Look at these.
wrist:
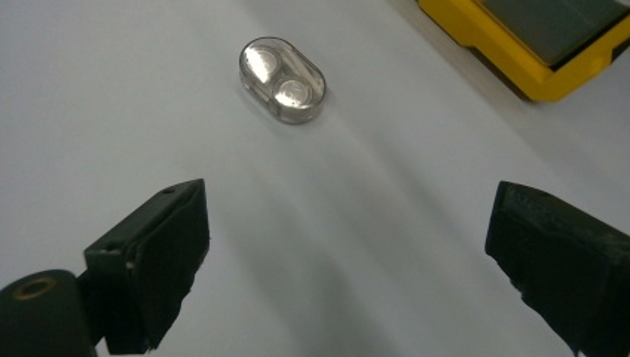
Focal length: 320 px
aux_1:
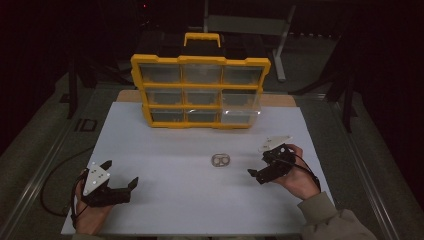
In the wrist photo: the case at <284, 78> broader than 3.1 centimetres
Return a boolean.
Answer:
true
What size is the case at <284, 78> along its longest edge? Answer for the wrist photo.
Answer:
6.5 centimetres
